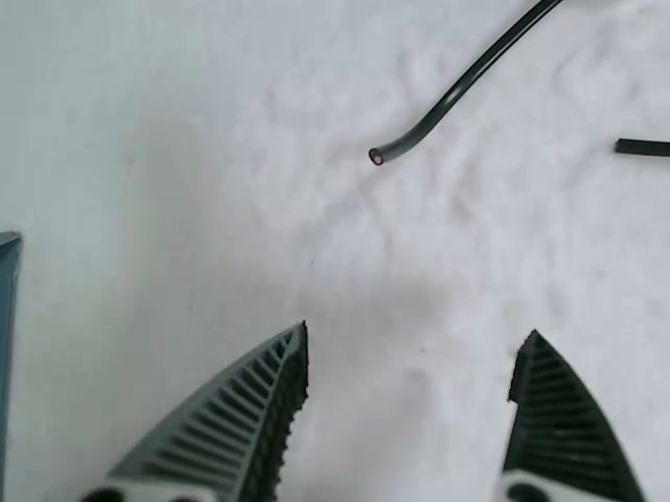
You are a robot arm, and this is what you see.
What's the distance from my viewpoint to the spot at (76, 74)? [metres] Roughly is fine. Digits only.
0.19
What's the distance from my viewpoint to the spot at (551, 427)? [metres] Roughly is fine. Digits only.
0.09
What's the distance from my viewpoint to the spot at (431, 352)? [metres] Roughly is fine. Digits only.
0.15
What's the distance from my viewpoint to the spot at (223, 19)? [metres] Roughly is fine. Digits only.
0.18
What's the distance from my viewpoint to the spot at (570, 442)? [metres] Roughly is fine. Digits only.
0.09
What's the distance from my viewpoint to the spot at (503, 169)? [metres] Roughly is fine. Digits only.
0.15
